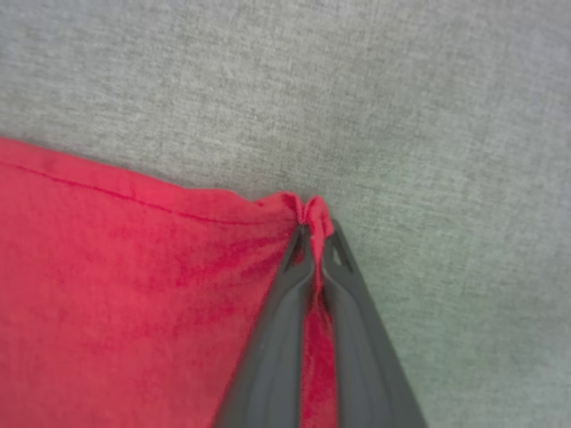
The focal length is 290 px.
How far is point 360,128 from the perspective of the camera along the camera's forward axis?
0.093m

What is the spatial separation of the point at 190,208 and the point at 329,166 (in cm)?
4.5

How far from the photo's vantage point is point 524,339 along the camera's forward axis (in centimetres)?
10.3

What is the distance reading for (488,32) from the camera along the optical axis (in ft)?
0.296

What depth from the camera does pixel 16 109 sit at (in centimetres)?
9.1

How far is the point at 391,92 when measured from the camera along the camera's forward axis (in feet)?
0.301

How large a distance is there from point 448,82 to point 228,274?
0.316ft

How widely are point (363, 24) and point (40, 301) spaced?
13.4 cm

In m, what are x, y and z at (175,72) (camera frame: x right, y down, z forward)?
(-0.033, -0.043, 0.091)

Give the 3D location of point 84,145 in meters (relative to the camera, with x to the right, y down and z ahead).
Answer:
(-0.061, -0.021, 0.093)

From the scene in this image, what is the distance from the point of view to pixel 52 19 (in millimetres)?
89

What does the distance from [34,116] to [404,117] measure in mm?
115

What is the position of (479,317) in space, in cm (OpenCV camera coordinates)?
(7.2, 3.9, 10.2)

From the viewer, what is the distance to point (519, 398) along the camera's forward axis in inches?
4.23

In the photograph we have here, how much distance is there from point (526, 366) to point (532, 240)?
0.171 feet

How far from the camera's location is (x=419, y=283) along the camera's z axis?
0.099 m

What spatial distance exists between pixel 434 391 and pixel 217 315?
0.087 meters

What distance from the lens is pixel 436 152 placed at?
3.70 inches
